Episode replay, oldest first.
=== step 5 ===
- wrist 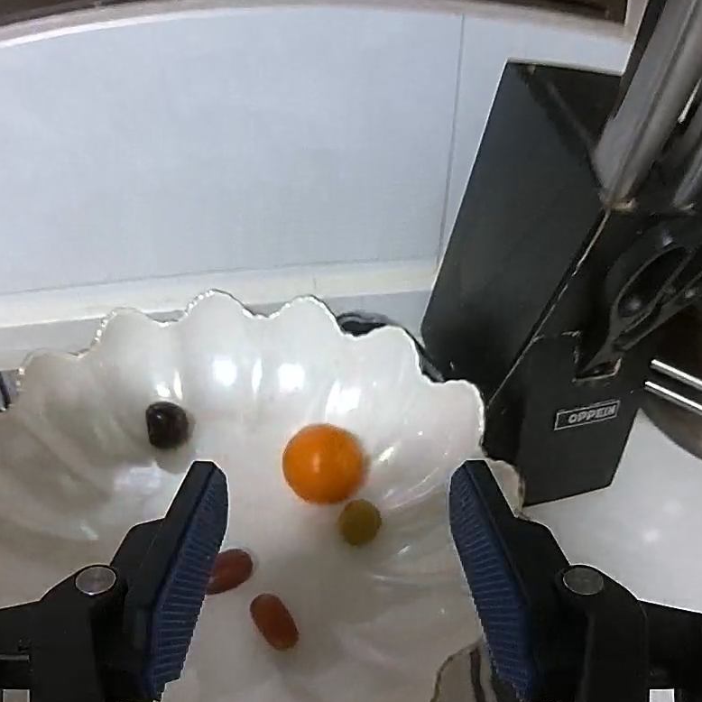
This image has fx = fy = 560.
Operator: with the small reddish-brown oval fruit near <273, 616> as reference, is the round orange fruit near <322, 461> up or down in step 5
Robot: Up.
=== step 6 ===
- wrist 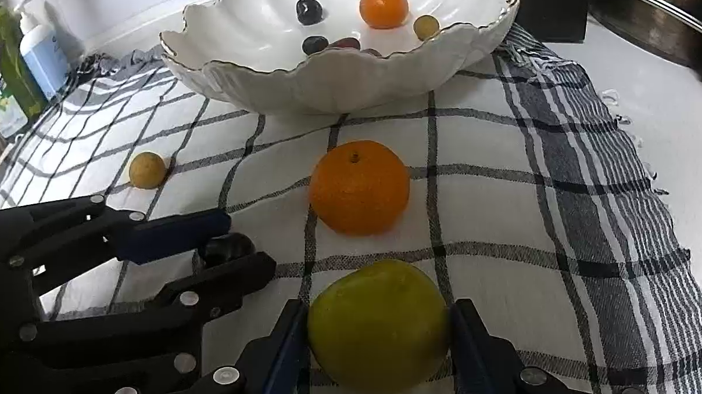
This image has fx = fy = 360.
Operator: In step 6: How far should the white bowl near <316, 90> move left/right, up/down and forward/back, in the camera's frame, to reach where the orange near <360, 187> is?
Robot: Right: 2.5 cm, then down: 5.3 cm, then back: 2.6 cm.
